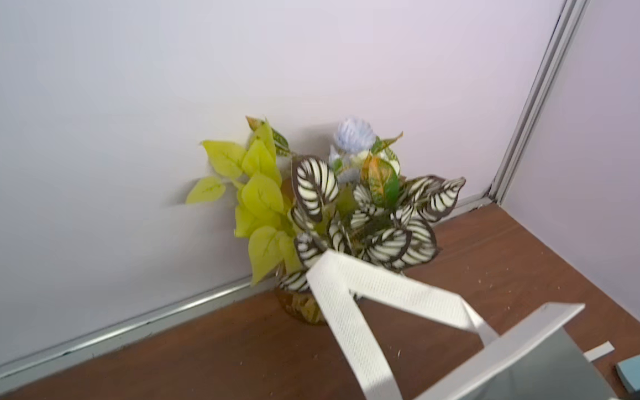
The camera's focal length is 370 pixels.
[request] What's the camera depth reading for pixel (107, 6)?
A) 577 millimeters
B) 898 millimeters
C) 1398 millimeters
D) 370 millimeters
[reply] D
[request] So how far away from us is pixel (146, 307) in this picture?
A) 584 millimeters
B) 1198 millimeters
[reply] A
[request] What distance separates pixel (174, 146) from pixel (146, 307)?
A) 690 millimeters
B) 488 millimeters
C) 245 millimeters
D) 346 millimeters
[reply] C
